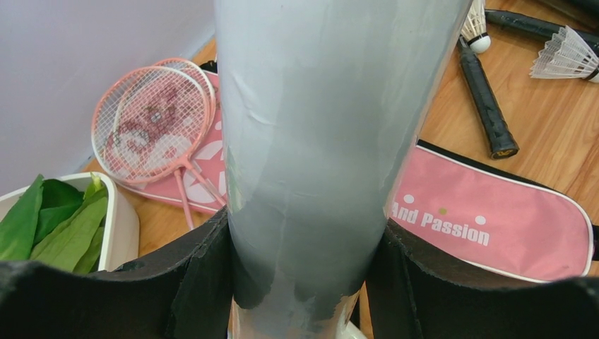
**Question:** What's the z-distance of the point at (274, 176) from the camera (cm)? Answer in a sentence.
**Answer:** Looking through the camera, the point at (274, 176) is about 7.8cm away.

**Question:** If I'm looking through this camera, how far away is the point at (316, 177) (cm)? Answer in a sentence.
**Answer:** The point at (316, 177) is at a depth of 7.6cm.

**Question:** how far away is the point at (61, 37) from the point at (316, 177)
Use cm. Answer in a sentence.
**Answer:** The 3D distance between the point at (316, 177) and the point at (61, 37) comes to 58.4cm.

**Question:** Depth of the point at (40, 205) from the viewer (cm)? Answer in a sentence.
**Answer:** From where the picture was taken, the point at (40, 205) is about 38.7cm away.

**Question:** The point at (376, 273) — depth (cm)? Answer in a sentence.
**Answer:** The camera's distance to the point at (376, 273) comes out to 11.1cm.

